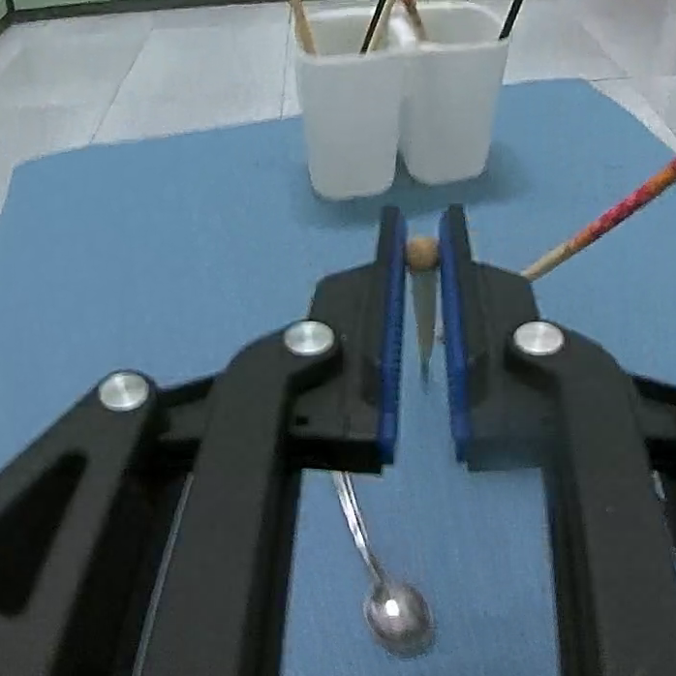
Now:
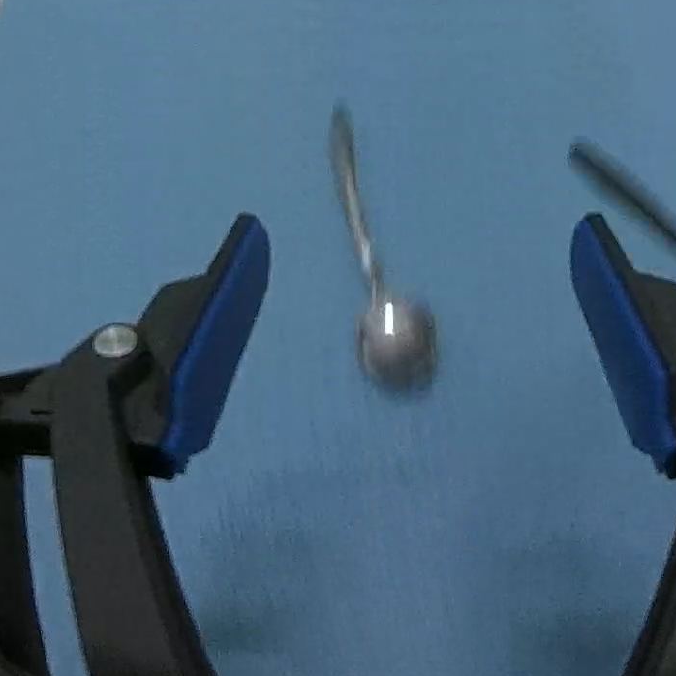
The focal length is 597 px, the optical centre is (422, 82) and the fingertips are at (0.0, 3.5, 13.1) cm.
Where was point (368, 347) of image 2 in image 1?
[374, 627]
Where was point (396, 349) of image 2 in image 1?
[398, 627]
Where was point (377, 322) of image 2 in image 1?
[379, 607]
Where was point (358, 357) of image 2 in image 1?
[371, 632]
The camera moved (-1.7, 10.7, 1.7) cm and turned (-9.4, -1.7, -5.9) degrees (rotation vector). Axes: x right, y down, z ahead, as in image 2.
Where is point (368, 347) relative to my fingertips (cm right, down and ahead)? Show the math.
In image 1: (374, 627)
Lens distortion: too large to triangulate
Estimated depth ≈ 19.7 cm
Right of the camera ≈ -1.9 cm
Down from the camera ≈ 9.4 cm
From the fingertips = (right, down, depth) − fingertips = (-1.9, 9.4, 19.7) − (0.0, 3.5, 13.1) = (-1.9, 5.9, 6.6) cm
Would the fingertips close on that exact spot? no
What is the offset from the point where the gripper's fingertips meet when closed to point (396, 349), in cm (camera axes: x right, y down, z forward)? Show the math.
In image 1: (398, 627)
Lens distortion: too large to triangulate
Estimated depth ≈ 19.7 cm
Right of the camera ≈ -0.9 cm
Down from the camera ≈ 9.5 cm
From the fingertips = (right, down, depth) − fingertips = (-0.9, 9.5, 19.7) − (0.0, 3.5, 13.1) = (-0.9, 6.0, 6.6) cm
Would the fingertips close on that exact spot? no
